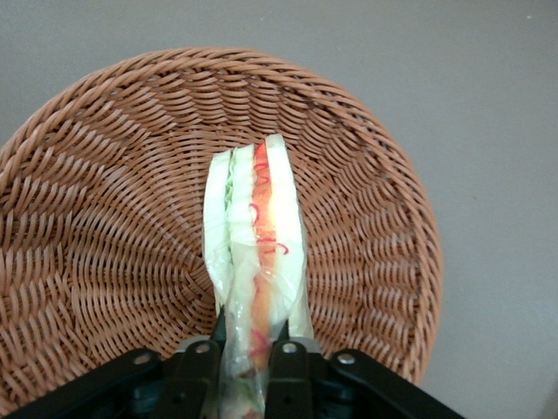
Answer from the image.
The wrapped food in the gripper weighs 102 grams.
Give me the depth of the basket at pixel (105, 227). In mm, please.
About 240 millimetres.
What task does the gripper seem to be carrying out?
Moving a wrapped sandwich
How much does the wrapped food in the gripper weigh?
It weighs 102 grams.
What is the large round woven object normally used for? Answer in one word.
Storage
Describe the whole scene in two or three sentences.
A black gripper at the bottom of the view holds a sandwich in clear plastic wrapping. Behind it is a round, reddish-brown wicker basket with nothing else visible inside. The basket sits on a plain grey surface.
Where along the depth axis is the sandwich at pixel (258, 236), counting from the camera (mm)?
About 152 millimetres.
From the camera, how far is pixel (377, 319) (mm)?
About 243 millimetres.
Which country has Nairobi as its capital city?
Nairobi is the capital city of Kenya.
